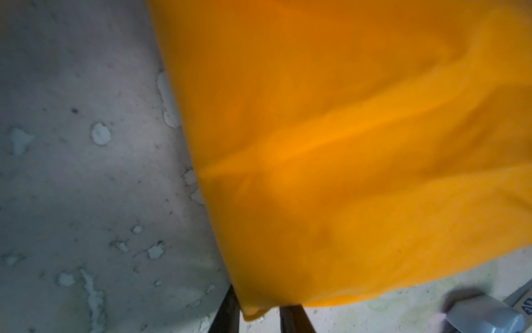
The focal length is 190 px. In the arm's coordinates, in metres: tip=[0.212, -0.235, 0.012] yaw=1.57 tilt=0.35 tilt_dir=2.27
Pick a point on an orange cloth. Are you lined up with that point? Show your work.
Orange cloth: at (357, 109)
Spot straight below the gripper: (257, 289)
Error right in the picture ≈ 0.029 m
Error up in the picture ≈ 0.078 m
Picture right, in the arm's axes = (cos(yaw), sin(yaw)) = (cos(1.57), sin(1.57)) = (0.001, 1.000)
Picture up, in the arm's axes = (-sin(yaw), cos(yaw)) = (-1.000, 0.001)
Move = error right × picture right + error up × picture up = 0.029 × (0.001, 1.000) + 0.078 × (-1.000, 0.001) = (-0.078, 0.029) m
Target = tip + move = (0.212, -0.235) + (-0.078, 0.029) = (0.134, -0.206) m
Length of the move = √((-0.078)² + 0.029²) = 0.083 m
Lined up (within 0.02 m)? 0.083 ≥ 0.02, so no
